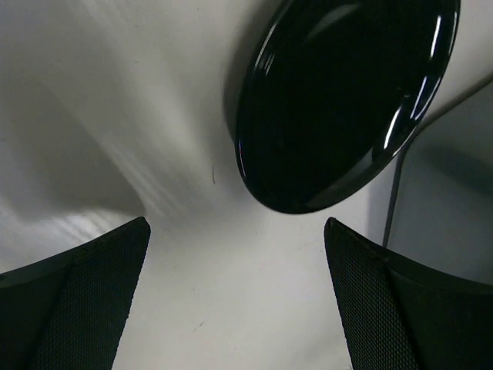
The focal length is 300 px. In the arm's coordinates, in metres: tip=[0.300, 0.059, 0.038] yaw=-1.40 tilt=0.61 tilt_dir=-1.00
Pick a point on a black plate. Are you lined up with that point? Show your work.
Black plate: pixel (344, 75)
Where the gripper would land, going straight down: (211, 195)
Error right in the picture ≈ 0.072 m
Error up in the picture ≈ 0.057 m
Picture right, in the arm's axes = (cos(yaw), sin(yaw)) = (cos(-1.40), sin(-1.40)) = (0.170, -0.985)
Picture up, in the arm's axes = (-sin(yaw), cos(yaw)) = (0.985, 0.170)
Move = error right × picture right + error up × picture up = 0.072 × (0.170, -0.985) + 0.057 × (0.985, 0.170) = (0.068, -0.061) m
Goal = tip + move = (0.300, 0.059) + (0.068, -0.061) = (0.368, -0.002) m
Length of the move = √(0.068² + (-0.061)²) = 0.091 m
Lined up (within 0.02 m)? 0.091 ≥ 0.02, so no
